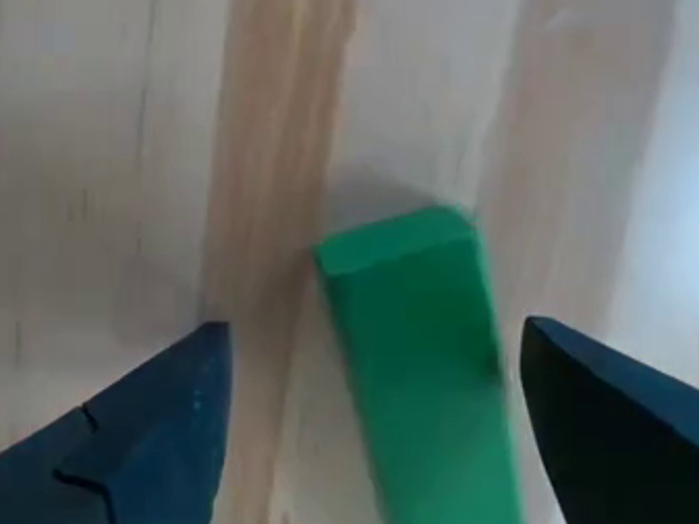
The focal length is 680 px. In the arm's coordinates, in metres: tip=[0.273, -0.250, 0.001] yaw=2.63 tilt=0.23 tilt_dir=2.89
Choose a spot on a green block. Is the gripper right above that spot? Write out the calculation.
Green block: pixel (422, 398)
Spot straight below the gripper: (385, 343)
Error right in the picture ~ 0.005 m
Error up in the picture ~ -0.010 m
Picture right, in the arm's axes = (cos(yaw), sin(yaw)) = (cos(2.63), sin(2.63)) = (-0.872, 0.490)
Picture up, in the arm's axes = (-sin(yaw), cos(yaw)) = (-0.490, -0.872)
Move = error right * picture right + error up * picture up = 0.005 * (-0.872, 0.490) + (-0.010) * (-0.490, -0.872) = (0.001, 0.011) m
Target = tip + move = (0.273, -0.250) + (0.001, 0.011) = (0.274, -0.239) m
Length of the move = sqrt(0.001**2 + 0.011**2) = 0.011 m
Lined up (within 0.02 m)? 0.011 < 0.02, so yes
